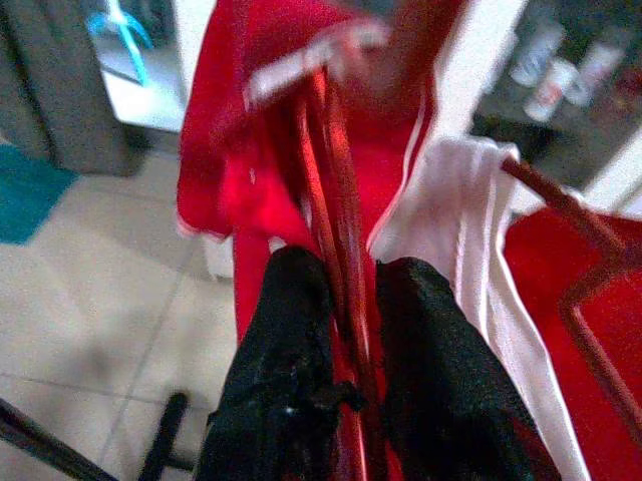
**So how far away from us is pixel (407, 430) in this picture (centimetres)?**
Around 6.4 centimetres.

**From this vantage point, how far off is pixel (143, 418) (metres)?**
Around 0.807 metres.

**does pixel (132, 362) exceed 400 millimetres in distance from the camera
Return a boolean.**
True

